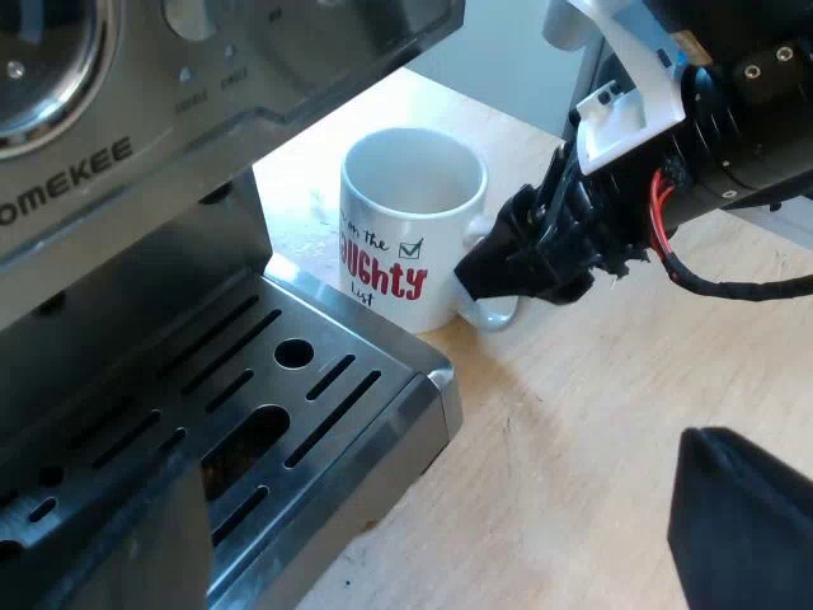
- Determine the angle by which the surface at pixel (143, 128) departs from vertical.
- 2 degrees
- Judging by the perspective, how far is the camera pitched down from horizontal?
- 46 degrees
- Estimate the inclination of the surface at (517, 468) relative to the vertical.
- 90 degrees
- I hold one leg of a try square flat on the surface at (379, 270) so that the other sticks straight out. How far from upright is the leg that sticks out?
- 87 degrees
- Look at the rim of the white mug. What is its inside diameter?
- 8 cm
